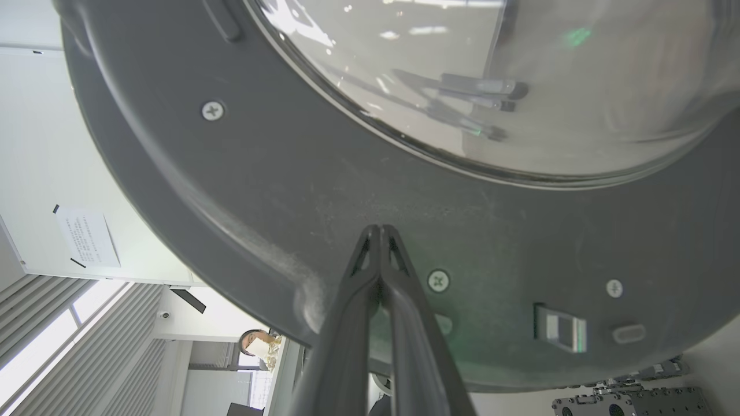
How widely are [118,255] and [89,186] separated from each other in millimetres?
343

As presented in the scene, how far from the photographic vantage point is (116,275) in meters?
1.351

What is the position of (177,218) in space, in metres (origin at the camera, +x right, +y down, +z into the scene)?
(-0.072, -0.003, 0.104)

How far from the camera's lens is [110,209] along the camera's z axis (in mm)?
1214

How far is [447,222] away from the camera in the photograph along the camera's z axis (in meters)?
0.116

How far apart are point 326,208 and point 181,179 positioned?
0.184 ft

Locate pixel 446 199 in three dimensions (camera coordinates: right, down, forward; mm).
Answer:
(32, -12, 121)

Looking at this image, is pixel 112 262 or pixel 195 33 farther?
pixel 112 262

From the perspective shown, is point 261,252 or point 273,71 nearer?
point 261,252

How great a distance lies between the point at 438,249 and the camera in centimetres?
11.1

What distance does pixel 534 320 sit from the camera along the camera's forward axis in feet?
0.355

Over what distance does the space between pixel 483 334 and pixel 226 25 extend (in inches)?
6.69

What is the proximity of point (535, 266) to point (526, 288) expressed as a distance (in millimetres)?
11

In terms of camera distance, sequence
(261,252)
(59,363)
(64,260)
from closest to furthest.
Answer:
(261,252), (64,260), (59,363)

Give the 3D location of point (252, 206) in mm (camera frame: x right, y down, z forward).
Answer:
(-44, -8, 107)

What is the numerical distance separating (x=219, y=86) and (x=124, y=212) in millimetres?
1505

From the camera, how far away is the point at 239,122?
119 mm

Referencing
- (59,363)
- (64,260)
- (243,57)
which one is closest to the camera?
(243,57)

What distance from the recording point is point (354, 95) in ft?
0.445

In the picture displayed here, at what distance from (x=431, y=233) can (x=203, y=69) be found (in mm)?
120

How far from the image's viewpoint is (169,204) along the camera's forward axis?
10.6cm

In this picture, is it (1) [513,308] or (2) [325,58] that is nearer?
(1) [513,308]

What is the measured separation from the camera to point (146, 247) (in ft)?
4.283
